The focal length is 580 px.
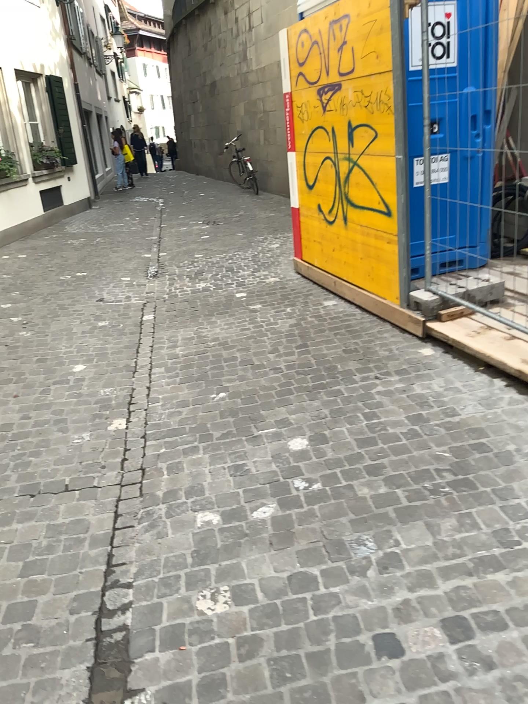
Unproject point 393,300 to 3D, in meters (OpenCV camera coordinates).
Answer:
(0.92, -0.31, 4.13)

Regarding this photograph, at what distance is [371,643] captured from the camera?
5.64ft

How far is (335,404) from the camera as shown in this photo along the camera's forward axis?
314 cm

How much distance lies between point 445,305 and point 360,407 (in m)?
1.24

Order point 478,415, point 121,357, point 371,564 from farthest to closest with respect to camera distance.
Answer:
point 121,357
point 478,415
point 371,564

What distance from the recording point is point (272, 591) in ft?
6.42

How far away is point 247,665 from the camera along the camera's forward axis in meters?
1.70

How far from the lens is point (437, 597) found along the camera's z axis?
1851 mm

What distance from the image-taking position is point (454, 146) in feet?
14.8

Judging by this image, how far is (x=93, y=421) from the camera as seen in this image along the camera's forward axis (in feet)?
10.6

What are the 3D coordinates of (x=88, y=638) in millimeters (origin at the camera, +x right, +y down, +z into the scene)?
(-556, 934, 1860)

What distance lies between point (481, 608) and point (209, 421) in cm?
170

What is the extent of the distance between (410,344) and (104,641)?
2.62m

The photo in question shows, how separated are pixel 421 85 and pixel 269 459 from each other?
3061 millimetres

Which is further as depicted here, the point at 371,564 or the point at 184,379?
the point at 184,379

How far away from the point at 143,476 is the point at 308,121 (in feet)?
11.5

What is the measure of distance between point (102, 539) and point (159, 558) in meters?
0.28

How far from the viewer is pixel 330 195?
15.7ft

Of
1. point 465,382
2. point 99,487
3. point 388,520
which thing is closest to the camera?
point 388,520

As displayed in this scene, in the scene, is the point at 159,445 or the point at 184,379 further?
the point at 184,379

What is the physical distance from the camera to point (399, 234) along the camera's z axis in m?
3.92

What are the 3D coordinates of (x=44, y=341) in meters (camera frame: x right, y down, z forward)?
(-1.67, -0.02, 4.47)

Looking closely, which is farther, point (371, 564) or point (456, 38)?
point (456, 38)
